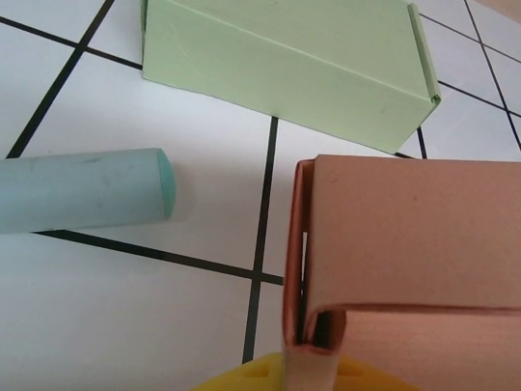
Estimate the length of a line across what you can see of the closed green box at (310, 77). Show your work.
Actual span ≈ 15.5 cm
Edge pixels: (144, 77), (436, 77)
Span in pixels = 436 - 144 = 292 px
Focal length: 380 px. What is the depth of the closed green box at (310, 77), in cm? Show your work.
Distance from the camera = focal length × actual span / span in pixels = 380 × 15.5 / 292 = 20.2 cm
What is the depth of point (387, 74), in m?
0.197
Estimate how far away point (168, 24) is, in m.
0.168
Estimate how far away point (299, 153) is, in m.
0.203
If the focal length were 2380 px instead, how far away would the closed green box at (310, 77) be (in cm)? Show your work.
Distance from the camera = focal length × actual span / span in pixels = 2380 × 15.5 / 292 = 126.3 cm
